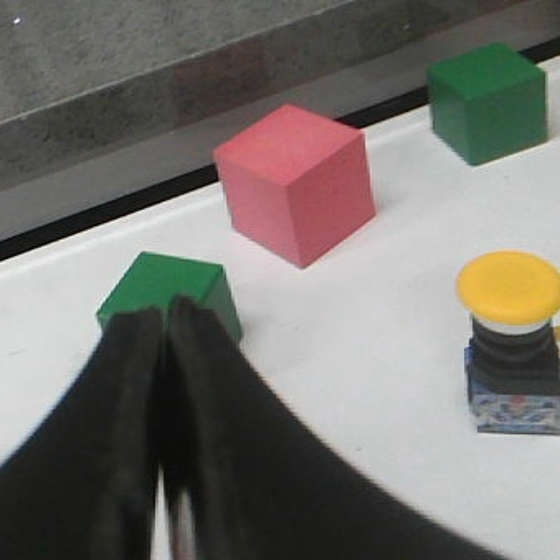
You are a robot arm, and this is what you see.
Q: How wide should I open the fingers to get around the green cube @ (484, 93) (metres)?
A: approximately 0.068 metres
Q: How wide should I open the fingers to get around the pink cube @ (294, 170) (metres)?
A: approximately 0.093 metres
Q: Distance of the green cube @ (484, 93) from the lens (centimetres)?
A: approximately 45.9 centimetres
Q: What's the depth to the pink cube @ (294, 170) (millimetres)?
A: approximately 426 millimetres
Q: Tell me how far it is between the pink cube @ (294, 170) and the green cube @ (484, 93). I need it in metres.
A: approximately 0.124 metres
